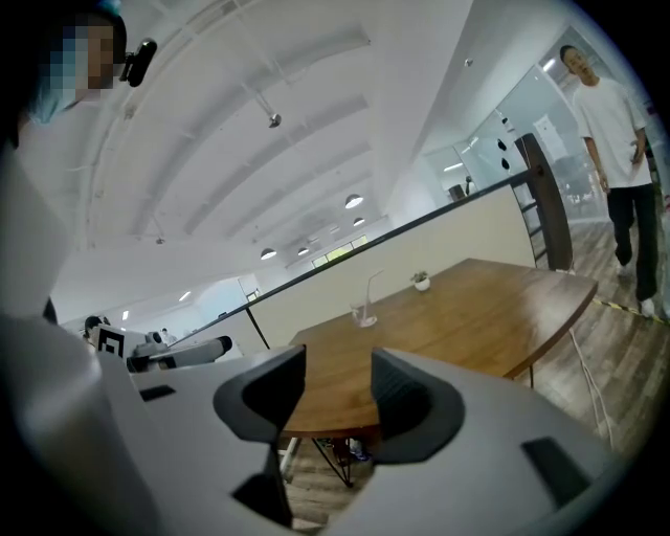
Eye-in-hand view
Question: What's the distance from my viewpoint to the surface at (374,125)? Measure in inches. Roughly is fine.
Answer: 111 in

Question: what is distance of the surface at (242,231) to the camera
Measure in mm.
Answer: 4599 mm

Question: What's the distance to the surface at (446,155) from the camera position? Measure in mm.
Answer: 2900 mm

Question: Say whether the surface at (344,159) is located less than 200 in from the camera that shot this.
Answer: yes

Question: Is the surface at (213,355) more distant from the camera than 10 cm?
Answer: yes

